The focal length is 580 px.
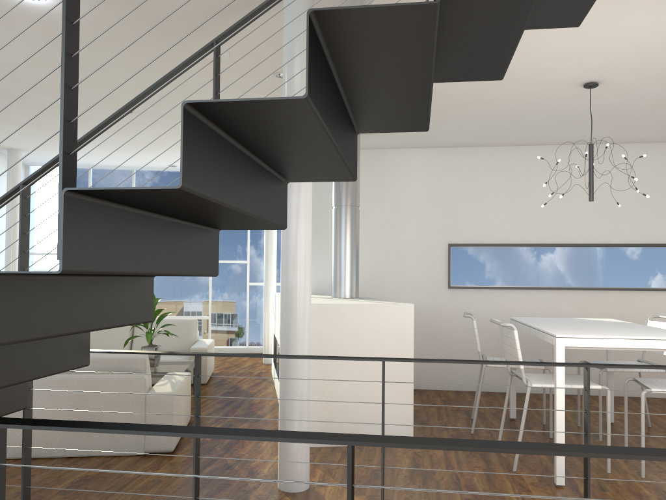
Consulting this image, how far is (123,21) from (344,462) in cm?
271

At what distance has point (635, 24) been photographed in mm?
2712

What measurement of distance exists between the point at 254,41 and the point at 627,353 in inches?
157

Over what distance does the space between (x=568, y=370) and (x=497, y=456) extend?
215 centimetres

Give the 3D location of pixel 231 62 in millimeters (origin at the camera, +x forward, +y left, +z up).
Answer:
(3789, 665, 1328)

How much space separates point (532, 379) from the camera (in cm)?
317

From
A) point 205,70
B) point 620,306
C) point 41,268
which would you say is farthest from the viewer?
point 41,268

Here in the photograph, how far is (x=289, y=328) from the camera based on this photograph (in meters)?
2.69

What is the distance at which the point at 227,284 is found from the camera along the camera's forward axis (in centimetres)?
773

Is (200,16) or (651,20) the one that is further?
(200,16)

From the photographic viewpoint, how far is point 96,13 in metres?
3.10

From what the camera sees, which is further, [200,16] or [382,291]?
[382,291]

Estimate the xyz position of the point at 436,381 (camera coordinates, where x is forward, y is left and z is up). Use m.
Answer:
(5.22, -0.93, -1.05)

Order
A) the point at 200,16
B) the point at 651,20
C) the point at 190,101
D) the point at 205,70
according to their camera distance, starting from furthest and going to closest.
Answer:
the point at 205,70
the point at 200,16
the point at 651,20
the point at 190,101

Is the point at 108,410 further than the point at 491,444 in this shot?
Yes

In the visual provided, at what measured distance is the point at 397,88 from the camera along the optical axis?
1.52m

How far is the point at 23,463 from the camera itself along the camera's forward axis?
2.21m

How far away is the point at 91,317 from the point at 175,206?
525mm

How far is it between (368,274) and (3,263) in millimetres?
4419

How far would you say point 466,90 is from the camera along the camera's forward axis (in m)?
3.67

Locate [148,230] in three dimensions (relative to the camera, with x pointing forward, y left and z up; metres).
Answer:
(1.51, 0.48, 0.09)

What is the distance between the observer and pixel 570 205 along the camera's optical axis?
509cm

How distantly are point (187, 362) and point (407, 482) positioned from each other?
101 inches
